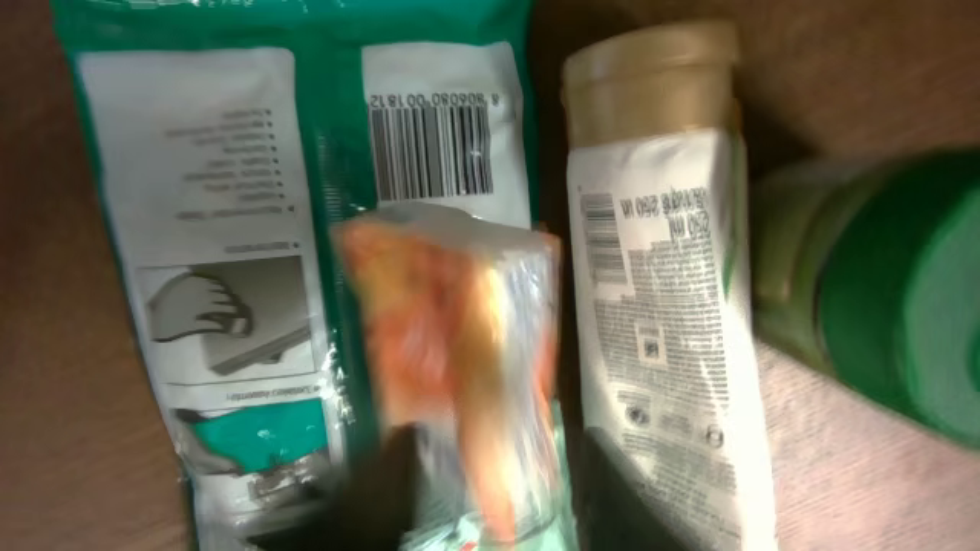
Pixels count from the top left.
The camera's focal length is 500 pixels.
Query: Must the end effector translate rightward to align with the beige cap? Answer yes or no.
Result: Yes.
Query: Along the gripper's pointing direction, how far is the fingertip plane from the beige cap in centimetres? Tell me briefly.
Result: About 6.0 centimetres.
Query: how far forward along the approach axis is the flat green-and-white printed packet relative to the finger tips
Report lengths in centimetres. Tell me briefly.
Result: 7.1 centimetres forward.
Query: how far forward along the approach axis is the round green plastic bottle relative to the finger tips
Report lengths in centimetres. Tell me briefly.
Result: Around 2.1 centimetres to go.
Query: Right or left: which way to slide the gripper toward the round green plastic bottle? Tell me briefly.
Result: Right!
Query: In which direction and by how much should the end effector translate sideways to align with the flat green-and-white printed packet in centimetres? Tell me briefly.
Result: 8.3 centimetres left.
